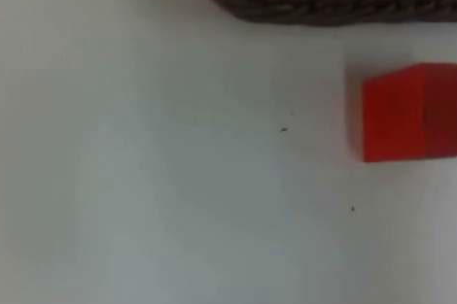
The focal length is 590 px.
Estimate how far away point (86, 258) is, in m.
0.307
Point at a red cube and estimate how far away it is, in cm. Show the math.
Position in the image: (424, 112)
Opposite edges: (423, 63), (426, 157)
Size in pixels = √((426 - 423)² + (157 - 63)²) = 94 px
True size ≈ 5.0 cm
Distance from the camera = focal length × true size / size in pixels = 590 × 5.0 / 94 = 31.4 cm
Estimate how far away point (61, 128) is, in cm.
30.2
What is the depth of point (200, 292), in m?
0.329
